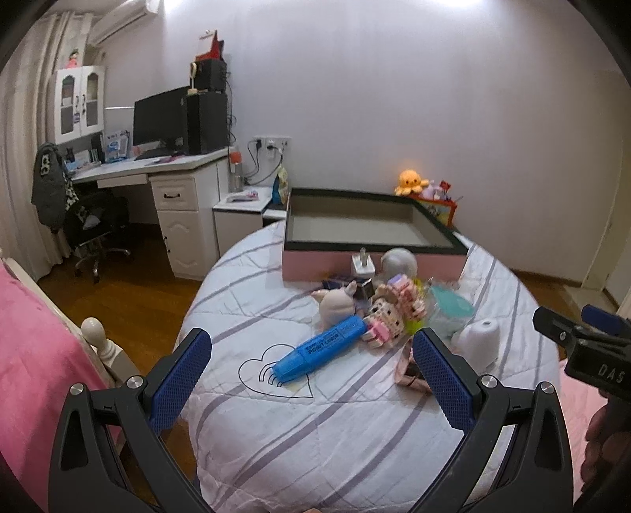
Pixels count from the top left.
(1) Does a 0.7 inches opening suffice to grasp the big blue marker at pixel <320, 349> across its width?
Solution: No.
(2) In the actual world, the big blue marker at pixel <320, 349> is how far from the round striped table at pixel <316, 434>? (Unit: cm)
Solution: 7.9 centimetres.
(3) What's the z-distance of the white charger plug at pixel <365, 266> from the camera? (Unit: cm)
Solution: 28.5 centimetres.
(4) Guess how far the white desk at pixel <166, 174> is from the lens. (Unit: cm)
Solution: 102.6 centimetres.
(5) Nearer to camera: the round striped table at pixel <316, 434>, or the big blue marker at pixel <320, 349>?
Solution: The round striped table.
